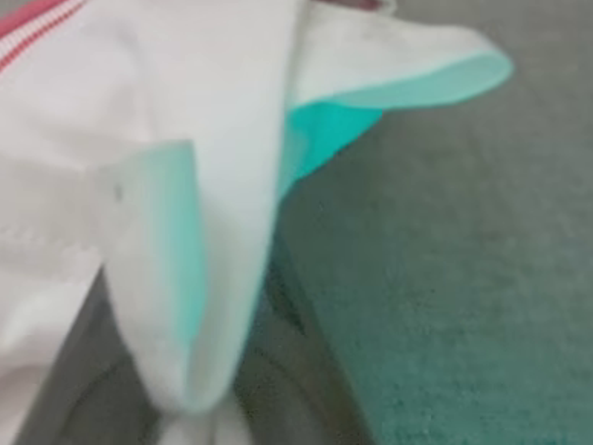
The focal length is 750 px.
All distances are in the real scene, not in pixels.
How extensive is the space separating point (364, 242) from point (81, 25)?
6.2 centimetres

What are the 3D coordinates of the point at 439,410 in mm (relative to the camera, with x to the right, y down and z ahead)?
(21, 28, 120)

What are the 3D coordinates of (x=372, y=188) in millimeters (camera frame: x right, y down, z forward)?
(14, -6, 143)

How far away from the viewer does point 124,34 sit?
0.115 m

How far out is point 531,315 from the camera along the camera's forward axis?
127 mm

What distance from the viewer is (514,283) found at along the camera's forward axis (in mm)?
130

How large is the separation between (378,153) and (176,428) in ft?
0.275

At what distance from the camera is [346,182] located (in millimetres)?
145

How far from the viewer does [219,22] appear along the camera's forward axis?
0.366ft

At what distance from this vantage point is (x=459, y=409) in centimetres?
12.0

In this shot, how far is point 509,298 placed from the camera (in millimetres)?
129

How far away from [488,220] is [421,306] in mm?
21

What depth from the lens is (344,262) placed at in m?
0.135

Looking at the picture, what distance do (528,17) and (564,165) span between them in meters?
0.040

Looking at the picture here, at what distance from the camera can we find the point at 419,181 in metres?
0.143

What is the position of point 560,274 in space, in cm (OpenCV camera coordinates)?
(4.2, 0.8, 13.1)
